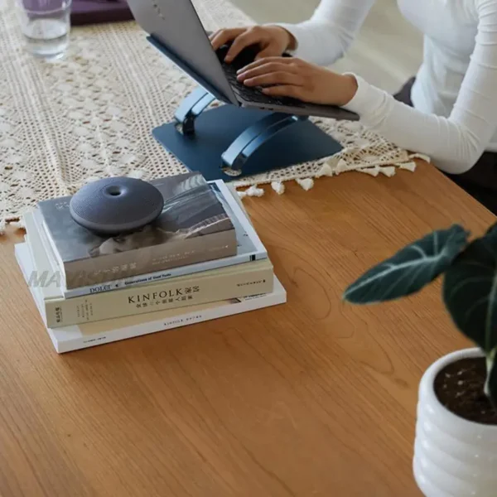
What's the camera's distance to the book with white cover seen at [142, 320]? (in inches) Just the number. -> 57.5
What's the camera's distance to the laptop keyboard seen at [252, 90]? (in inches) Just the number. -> 68.9
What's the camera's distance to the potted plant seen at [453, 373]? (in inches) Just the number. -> 47.4
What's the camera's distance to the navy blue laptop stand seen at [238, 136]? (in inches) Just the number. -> 72.2
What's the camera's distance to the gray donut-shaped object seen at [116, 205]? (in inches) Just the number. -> 57.6
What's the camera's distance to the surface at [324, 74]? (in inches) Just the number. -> 70.5
